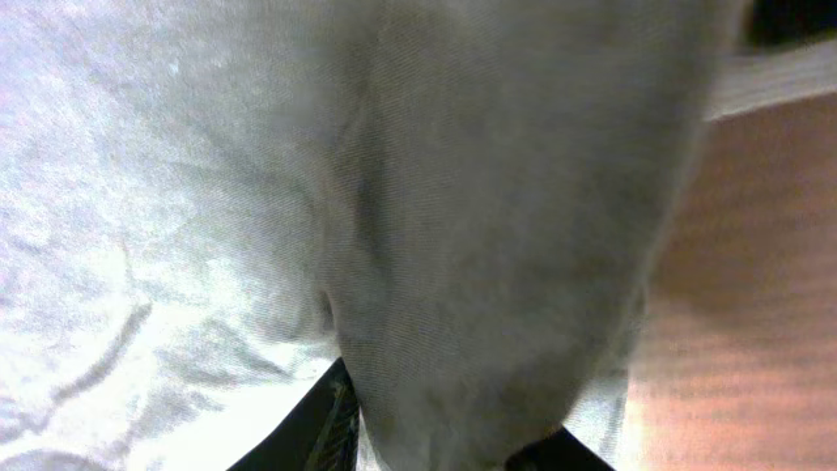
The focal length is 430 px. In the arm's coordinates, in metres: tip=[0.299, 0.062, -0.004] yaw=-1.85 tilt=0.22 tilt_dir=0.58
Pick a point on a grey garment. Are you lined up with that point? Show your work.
Grey garment: pixel (396, 164)
Spot straight below the gripper: (420, 364)
Error right in the image ≈ -0.006 m
Error up in the image ≈ 0.048 m
Image right, in the arm's axes = (cos(yaw), sin(yaw)) = (cos(-1.85), sin(-1.85)) = (-0.276, -0.961)
Image up, in the arm's axes = (-sin(yaw), cos(yaw)) = (0.961, -0.276)
Move = error right × image right + error up × image up = -0.006 × (-0.276, -0.961) + 0.048 × (0.961, -0.276) = (0.048, -0.007) m
Goal = tip + move = (0.299, 0.062) + (0.048, -0.007) = (0.347, 0.055) m
Distance to move = √(0.048² + (-0.007)²) = 0.049 m
Lined up (within 0.02 m)? 0.049 ≥ 0.02, so no
